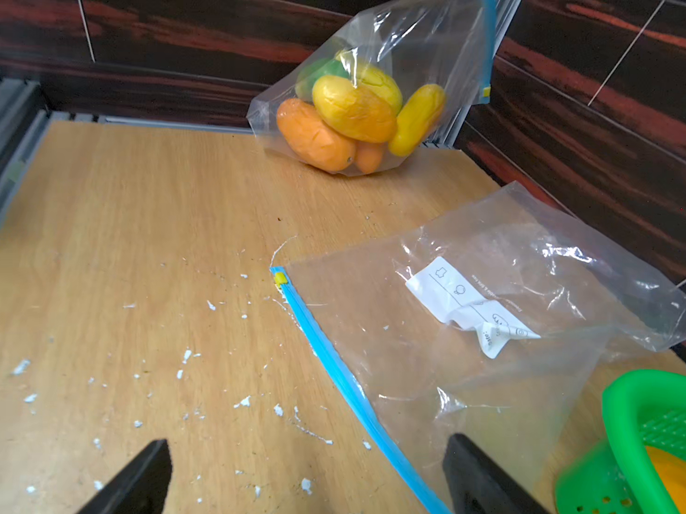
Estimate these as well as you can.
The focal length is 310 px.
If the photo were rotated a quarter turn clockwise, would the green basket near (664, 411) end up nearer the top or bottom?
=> Bottom.
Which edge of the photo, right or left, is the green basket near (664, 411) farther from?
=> Left.
